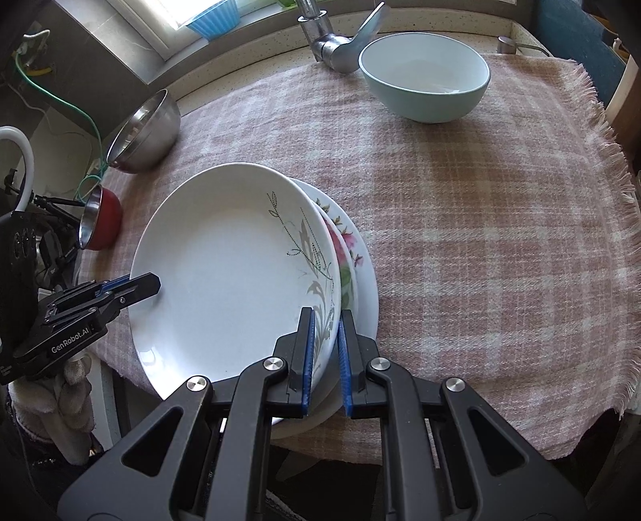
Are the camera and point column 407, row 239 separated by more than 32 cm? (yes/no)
no
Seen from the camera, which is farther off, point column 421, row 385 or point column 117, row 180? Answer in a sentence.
I think point column 117, row 180.
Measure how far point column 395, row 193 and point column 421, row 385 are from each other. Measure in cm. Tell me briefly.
~14.6 cm
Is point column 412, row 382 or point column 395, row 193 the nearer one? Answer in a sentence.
That's point column 412, row 382.
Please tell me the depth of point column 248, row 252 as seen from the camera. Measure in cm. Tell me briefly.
Maybe 16.4 cm.
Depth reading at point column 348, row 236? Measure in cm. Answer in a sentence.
Its depth is about 14.8 cm.
